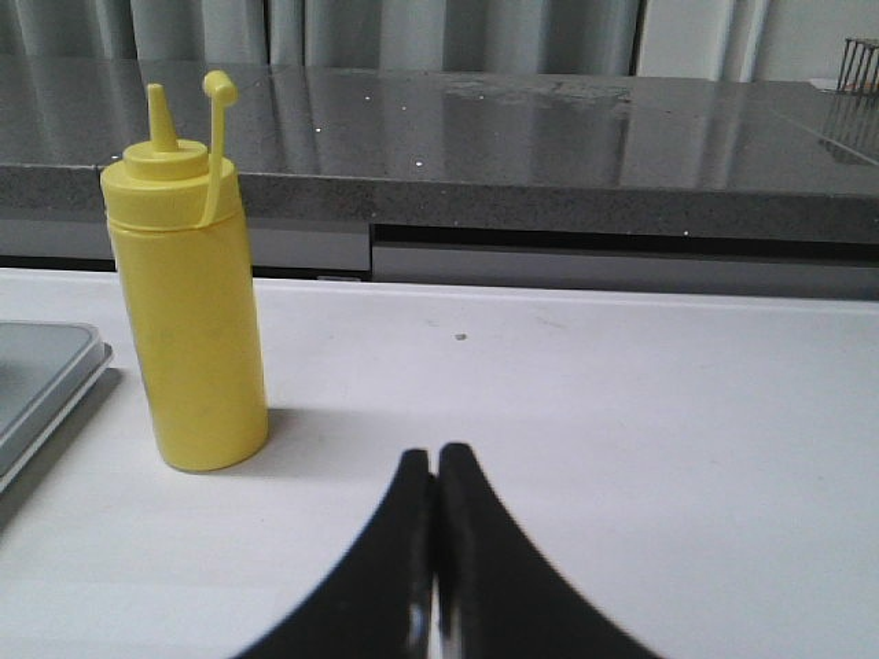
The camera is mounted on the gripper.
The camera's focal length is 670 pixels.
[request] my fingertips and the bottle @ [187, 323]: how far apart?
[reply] 24.6 centimeters
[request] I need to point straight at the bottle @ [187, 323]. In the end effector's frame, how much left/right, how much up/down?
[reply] left by 12.4 centimeters / down by 4.9 centimeters
